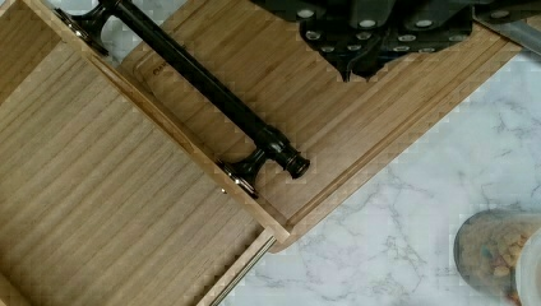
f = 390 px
So how far away from us is the drawer floor located at (x=96, y=211) in this picture? Roughly is fine.
454 millimeters

What's the range from the camera to the cutting board located at (x=356, y=120)? Roughly is fine.
443 millimeters

For this image, determine the depth of the handle located at (x=204, y=82). Roughly is fine.
395 millimeters

please estimate depth for the spot at (x=278, y=191)
Roughly is fine.
443 millimeters

Check whether the distance from the camera to the spot at (x=527, y=94) exceeds 250 millimeters. Yes or no?
yes

